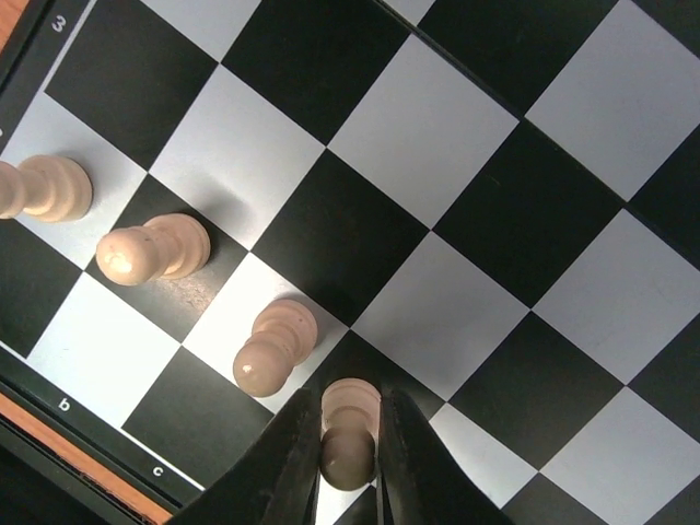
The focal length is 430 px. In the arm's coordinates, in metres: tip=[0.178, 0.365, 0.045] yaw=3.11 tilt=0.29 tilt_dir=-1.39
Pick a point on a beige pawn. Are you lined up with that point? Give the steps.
Beige pawn: at (350, 432)
Where the gripper would land: (355, 413)
Error right in the picture ≈ -0.001 m
Error up in the picture ≈ 0.000 m
Picture right, in the arm's axes = (cos(yaw), sin(yaw)) = (cos(3.11), sin(3.11)) = (-1.000, 0.032)
Picture up, in the arm's axes = (-sin(yaw), cos(yaw)) = (-0.032, -1.000)
Move = error right × picture right + error up × picture up = -0.001 × (-1.000, 0.032) + 0.000 × (-0.032, -1.000) = (0.001, 0.000) m
New position = tip + move = (0.178, 0.365) + (0.001, 0.000) = (0.179, 0.365) m
Length of the move = √(0.001² + 0.000²) = 0.001 m
Lined up (within 0.02 m)? 0.001 < 0.02, so yes
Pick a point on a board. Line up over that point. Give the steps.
Board: at (438, 131)
Where the gripper would land: (355, 413)
Error right in the picture ≈ 0.017 m
Error up in the picture ≈ 0.062 m
Picture right, in the arm's axes = (cos(yaw), sin(yaw)) = (cos(3.11), sin(3.11)) = (-1.000, 0.032)
Picture up, in the arm's axes = (-sin(yaw), cos(yaw)) = (-0.032, -1.000)
Move = error right × picture right + error up × picture up = 0.017 × (-1.000, 0.032) + 0.062 × (-0.032, -1.000) = (-0.019, -0.061) m
New position = tip + move = (0.178, 0.365) + (-0.019, -0.061) = (0.159, 0.304) m
Length of the move = √((-0.019)² + (-0.061)²) = 0.064 m
Lined up before moving (within 0.02 m)? 0.064 ≥ 0.02, so no
